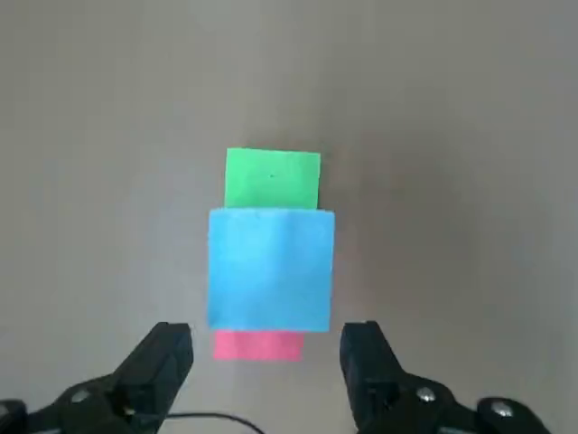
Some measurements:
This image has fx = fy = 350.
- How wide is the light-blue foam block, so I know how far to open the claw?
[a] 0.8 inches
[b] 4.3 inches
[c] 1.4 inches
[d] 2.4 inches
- d
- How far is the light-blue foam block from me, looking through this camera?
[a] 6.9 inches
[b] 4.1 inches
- a
